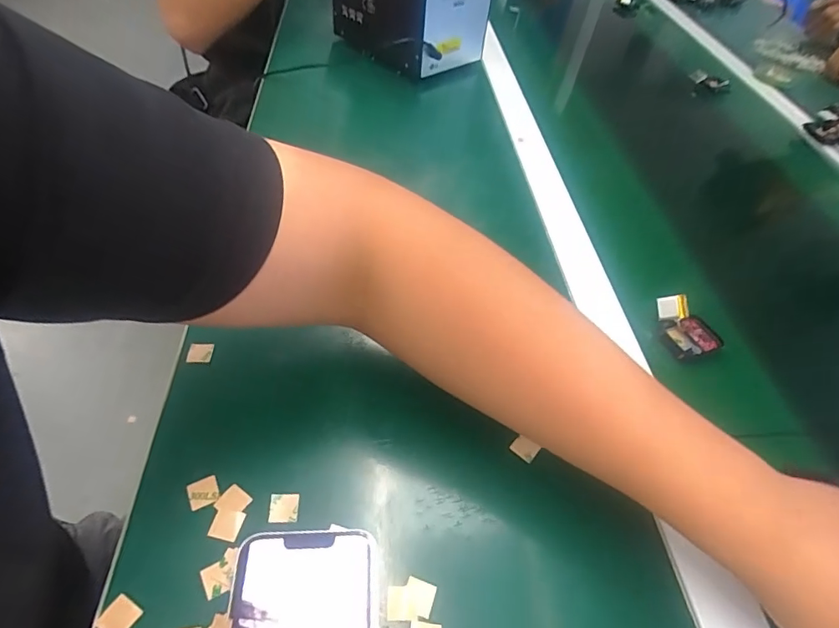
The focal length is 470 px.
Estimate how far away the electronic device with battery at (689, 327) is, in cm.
37.5
